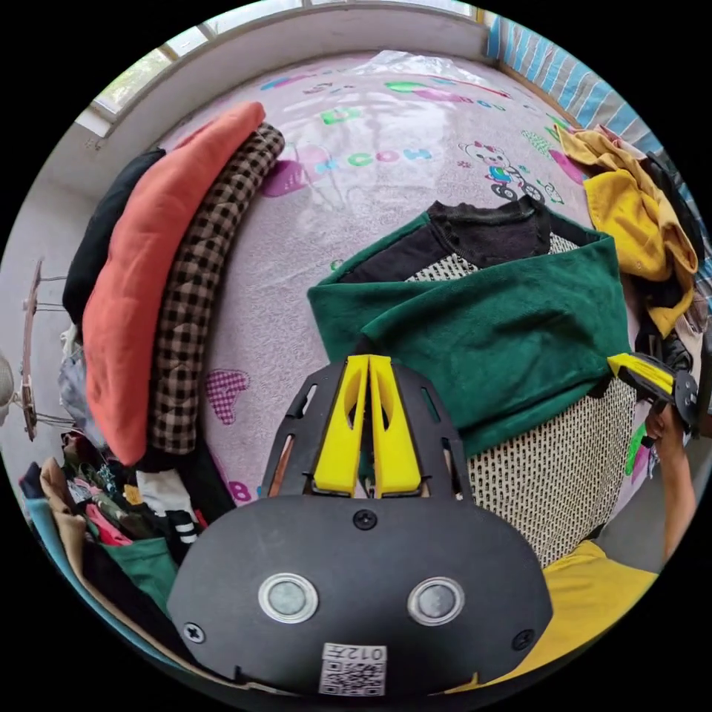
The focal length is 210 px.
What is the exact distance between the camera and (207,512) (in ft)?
0.84

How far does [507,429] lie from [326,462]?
24.8 centimetres

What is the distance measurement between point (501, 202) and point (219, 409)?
0.58 m

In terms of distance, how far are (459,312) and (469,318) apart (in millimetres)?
15

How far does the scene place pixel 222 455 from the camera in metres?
0.29

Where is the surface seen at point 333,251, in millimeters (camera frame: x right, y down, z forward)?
(-35, -155, 267)

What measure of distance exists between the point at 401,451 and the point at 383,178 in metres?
0.39

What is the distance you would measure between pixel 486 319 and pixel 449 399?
106mm

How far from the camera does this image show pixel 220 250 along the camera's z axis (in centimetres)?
24.2

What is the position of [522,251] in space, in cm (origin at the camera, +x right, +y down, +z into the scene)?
(24.9, -16.8, 23.1)

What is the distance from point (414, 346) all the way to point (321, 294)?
120 millimetres

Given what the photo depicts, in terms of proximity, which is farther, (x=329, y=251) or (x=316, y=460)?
(x=329, y=251)

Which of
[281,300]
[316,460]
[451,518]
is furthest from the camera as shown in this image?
[281,300]

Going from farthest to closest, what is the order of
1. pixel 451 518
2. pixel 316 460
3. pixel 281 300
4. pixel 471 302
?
pixel 281 300 > pixel 471 302 > pixel 316 460 > pixel 451 518

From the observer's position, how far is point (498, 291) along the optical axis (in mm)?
216

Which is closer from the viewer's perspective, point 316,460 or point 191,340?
point 316,460

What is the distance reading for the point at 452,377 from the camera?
8.85 inches

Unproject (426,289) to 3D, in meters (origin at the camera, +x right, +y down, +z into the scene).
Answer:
(0.079, -0.083, 0.224)

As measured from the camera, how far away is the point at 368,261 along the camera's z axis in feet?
0.81

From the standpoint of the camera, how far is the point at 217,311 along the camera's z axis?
0.929ft

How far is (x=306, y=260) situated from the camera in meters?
0.27

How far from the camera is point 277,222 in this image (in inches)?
10.91

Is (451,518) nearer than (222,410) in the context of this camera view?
Yes
